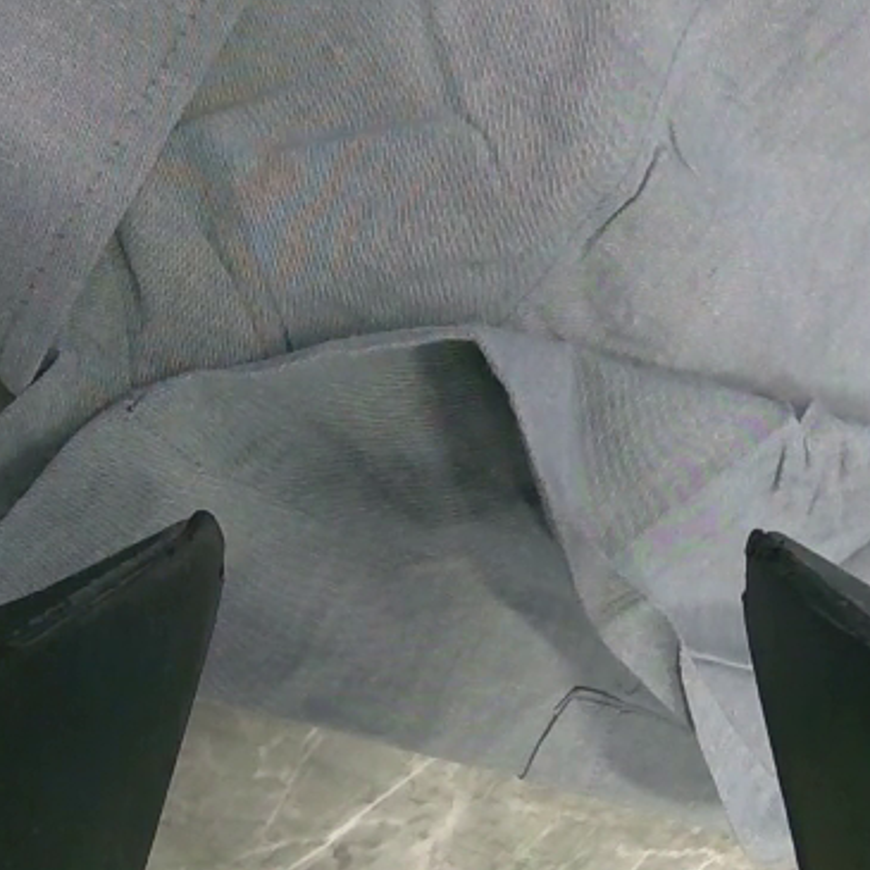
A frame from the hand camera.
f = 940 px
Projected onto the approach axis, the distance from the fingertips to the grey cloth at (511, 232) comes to 82 millimeters.
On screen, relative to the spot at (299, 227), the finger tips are lower.
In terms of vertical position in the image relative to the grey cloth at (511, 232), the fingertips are further down.
